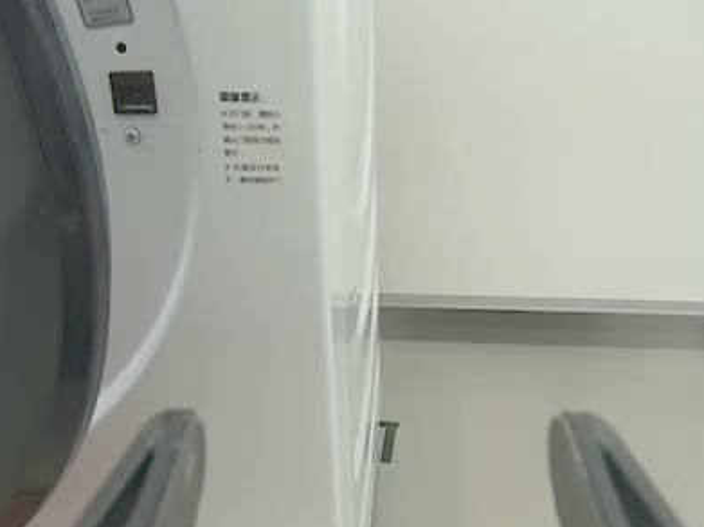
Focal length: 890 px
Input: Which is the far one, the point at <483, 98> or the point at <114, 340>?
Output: The point at <483, 98>
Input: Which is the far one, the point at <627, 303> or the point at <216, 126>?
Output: The point at <627, 303>
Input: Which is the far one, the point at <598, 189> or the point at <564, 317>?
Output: The point at <564, 317>
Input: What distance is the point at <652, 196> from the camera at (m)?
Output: 1.087 metres
